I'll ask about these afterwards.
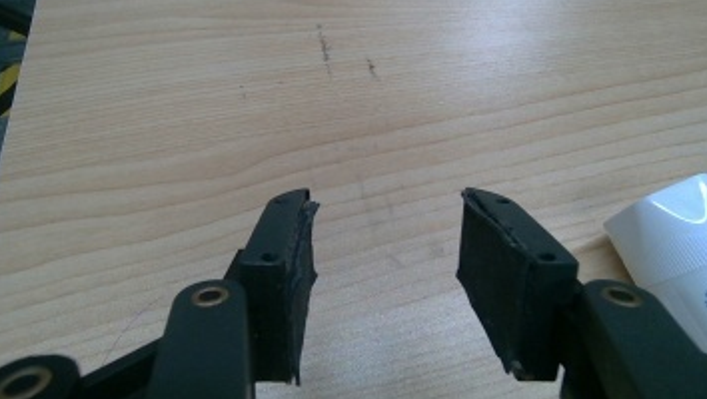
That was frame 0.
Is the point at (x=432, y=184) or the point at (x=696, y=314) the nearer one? The point at (x=696, y=314)
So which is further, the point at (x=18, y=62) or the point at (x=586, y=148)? The point at (x=18, y=62)
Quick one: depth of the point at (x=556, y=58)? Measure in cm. ~22.3cm
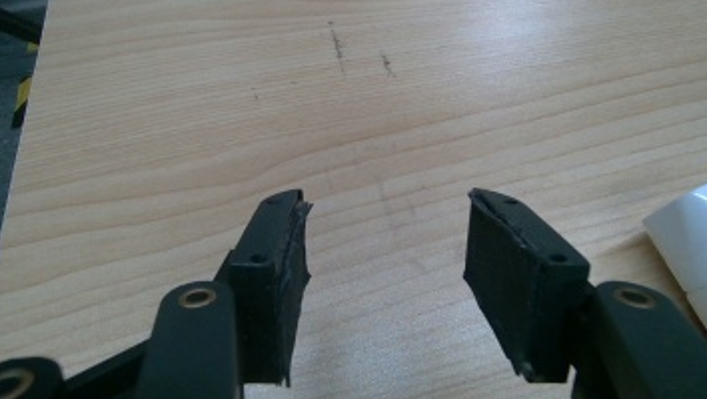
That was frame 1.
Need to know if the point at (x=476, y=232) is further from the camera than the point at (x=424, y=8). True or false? False
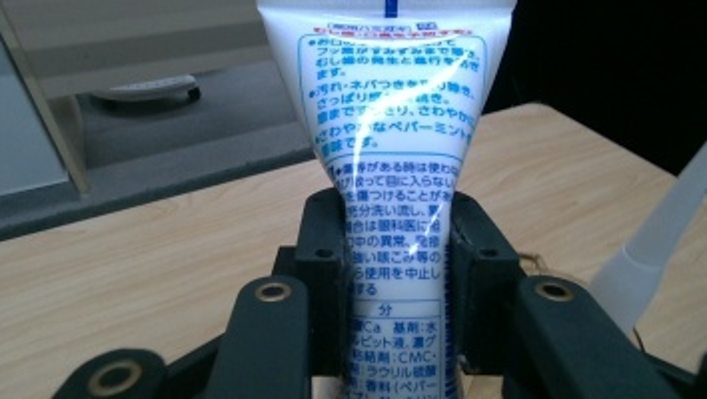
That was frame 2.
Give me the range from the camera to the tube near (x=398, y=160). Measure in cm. ~8.9cm
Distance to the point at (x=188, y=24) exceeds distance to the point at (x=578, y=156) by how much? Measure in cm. ~67.4cm
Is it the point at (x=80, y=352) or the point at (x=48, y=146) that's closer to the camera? The point at (x=80, y=352)
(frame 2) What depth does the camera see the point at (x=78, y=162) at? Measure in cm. ~127.6cm
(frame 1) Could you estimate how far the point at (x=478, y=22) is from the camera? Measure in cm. ~22.3cm
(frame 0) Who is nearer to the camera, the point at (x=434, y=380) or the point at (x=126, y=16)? The point at (x=434, y=380)
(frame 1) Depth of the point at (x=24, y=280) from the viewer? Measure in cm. ~15.4cm
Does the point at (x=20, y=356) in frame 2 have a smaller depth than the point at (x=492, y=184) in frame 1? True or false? False
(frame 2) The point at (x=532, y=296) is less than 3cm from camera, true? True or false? False
